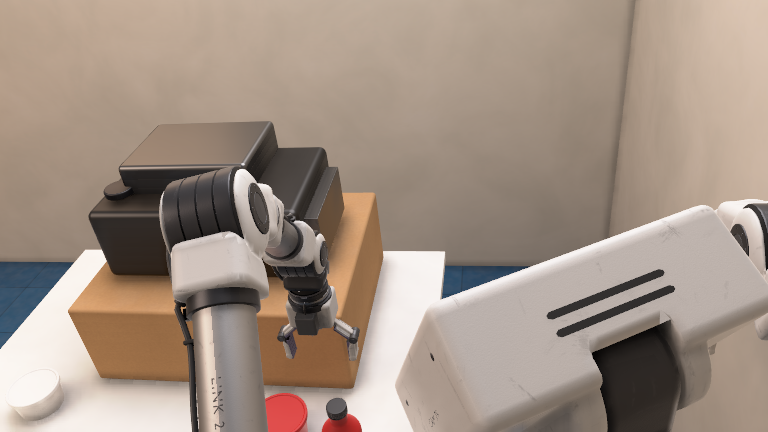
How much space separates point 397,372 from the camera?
4.775 ft

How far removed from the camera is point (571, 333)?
0.850 ft

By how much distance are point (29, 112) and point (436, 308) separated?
300.2 cm

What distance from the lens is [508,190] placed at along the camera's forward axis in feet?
8.745

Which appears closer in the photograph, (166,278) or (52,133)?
(166,278)

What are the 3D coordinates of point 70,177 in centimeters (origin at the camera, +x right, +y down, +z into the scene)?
(-144.0, -17.7, 295.2)

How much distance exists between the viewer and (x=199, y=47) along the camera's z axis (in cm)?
249.8

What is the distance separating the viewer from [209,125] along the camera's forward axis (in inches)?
60.66

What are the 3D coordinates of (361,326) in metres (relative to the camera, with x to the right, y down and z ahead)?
(-0.053, 0.259, 1.505)

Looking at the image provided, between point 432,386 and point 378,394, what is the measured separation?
116.9 cm

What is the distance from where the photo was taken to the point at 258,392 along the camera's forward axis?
592 mm

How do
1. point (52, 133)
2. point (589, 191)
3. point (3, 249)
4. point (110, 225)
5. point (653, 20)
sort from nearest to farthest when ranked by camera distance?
point (110, 225)
point (653, 20)
point (589, 191)
point (52, 133)
point (3, 249)

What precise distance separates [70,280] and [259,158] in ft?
2.733

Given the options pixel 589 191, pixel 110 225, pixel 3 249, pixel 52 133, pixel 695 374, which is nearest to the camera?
pixel 695 374

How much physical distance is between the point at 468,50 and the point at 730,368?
56.97 inches

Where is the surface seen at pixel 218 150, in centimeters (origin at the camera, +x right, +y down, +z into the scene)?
(-36.7, -14.5, 142.4)

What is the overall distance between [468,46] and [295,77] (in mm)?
680

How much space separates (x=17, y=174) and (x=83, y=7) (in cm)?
96.7

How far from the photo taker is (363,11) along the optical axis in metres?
2.328

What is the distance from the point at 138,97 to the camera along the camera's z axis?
2.663 metres

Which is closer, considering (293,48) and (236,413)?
(236,413)

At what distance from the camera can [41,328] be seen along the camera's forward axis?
1708mm

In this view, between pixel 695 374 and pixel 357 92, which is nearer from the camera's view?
pixel 695 374
